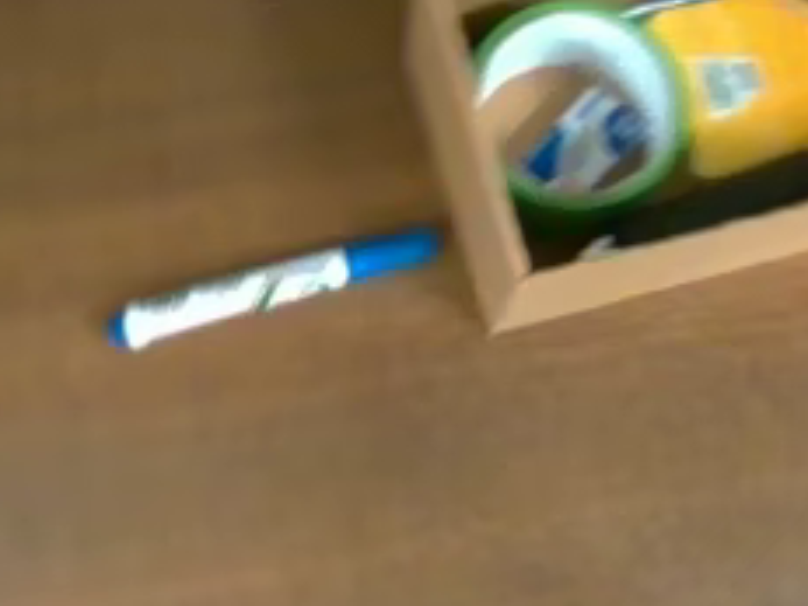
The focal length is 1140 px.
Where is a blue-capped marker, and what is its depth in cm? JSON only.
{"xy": [383, 253], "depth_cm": 47.4}
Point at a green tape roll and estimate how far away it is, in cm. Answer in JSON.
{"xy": [571, 33], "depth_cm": 47.4}
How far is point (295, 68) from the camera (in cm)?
51.0
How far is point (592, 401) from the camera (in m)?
0.473
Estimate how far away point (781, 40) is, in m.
0.498
